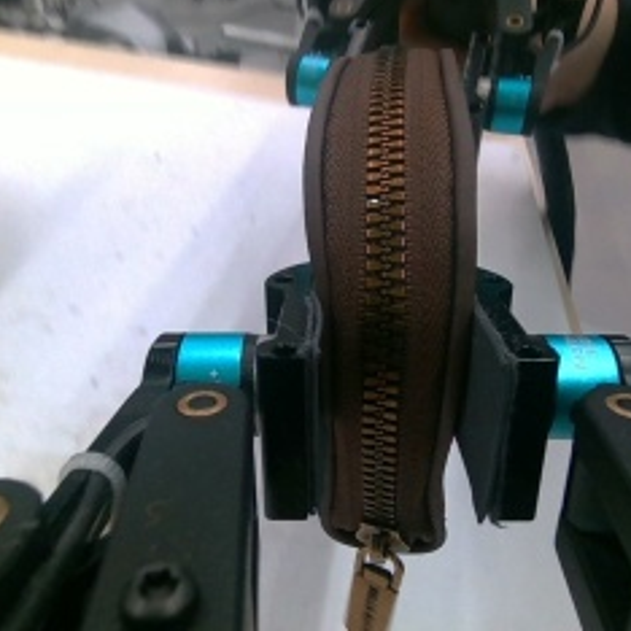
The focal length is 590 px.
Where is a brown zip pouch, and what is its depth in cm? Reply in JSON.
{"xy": [389, 157], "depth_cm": 8.7}
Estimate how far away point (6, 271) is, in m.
0.268
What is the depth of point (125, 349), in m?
0.240
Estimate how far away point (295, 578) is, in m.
0.177
